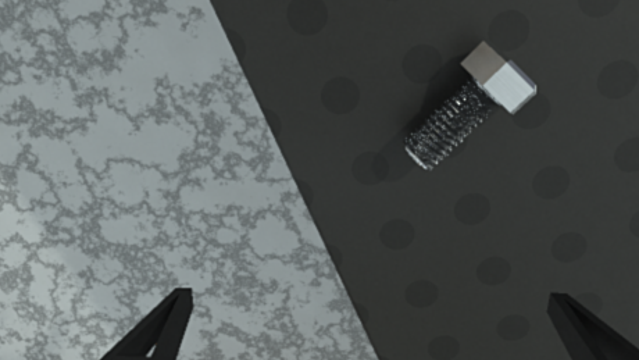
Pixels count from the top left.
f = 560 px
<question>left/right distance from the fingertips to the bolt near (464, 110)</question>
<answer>It comes to 40 mm right.</answer>
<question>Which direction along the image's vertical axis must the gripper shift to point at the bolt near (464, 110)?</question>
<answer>Nudge it up.</answer>
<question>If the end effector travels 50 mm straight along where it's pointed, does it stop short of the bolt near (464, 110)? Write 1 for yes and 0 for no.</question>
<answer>1</answer>
